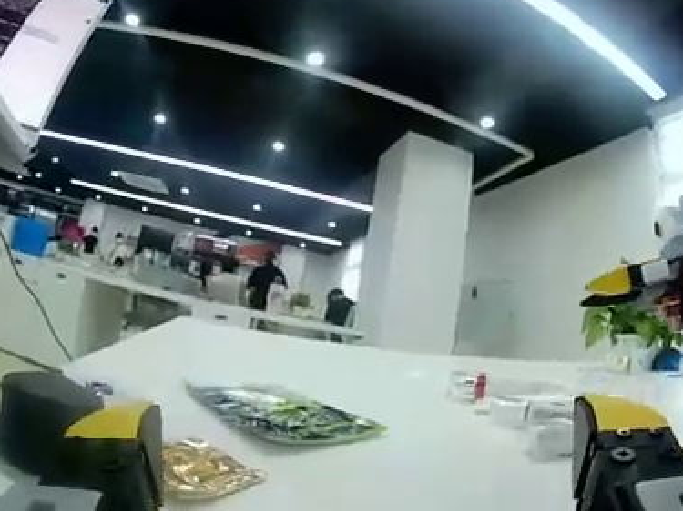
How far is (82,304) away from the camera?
208.1 cm

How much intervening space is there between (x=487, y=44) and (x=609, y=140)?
150.8cm

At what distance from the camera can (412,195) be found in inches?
120.39

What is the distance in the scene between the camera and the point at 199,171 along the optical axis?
188.42 inches

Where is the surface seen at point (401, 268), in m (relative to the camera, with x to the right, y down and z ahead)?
(0.452, 0.099, 2.885)

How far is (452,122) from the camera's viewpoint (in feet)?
10.182

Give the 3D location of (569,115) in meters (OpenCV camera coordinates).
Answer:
(1.844, -1.115, 2.579)

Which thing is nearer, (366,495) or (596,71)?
(366,495)

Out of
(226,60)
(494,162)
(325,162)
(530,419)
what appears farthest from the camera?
(325,162)

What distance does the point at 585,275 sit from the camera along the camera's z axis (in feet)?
8.467

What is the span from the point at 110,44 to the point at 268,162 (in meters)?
2.307

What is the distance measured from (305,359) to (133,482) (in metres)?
0.634

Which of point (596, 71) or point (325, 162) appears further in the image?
point (325, 162)

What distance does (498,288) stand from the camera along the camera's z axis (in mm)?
3246

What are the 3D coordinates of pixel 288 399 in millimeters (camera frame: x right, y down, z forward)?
(-49, 133, 337)

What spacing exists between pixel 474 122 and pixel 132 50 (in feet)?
10.394

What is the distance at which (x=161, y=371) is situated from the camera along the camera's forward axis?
12.77 inches

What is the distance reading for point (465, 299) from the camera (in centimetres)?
345.2

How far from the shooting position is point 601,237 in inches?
98.85

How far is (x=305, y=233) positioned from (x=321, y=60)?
299.5 centimetres

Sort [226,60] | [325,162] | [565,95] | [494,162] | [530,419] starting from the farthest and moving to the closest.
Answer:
[325,162] → [494,162] → [226,60] → [565,95] → [530,419]

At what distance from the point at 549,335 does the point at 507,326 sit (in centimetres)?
43.2

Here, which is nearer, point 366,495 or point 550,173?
point 366,495
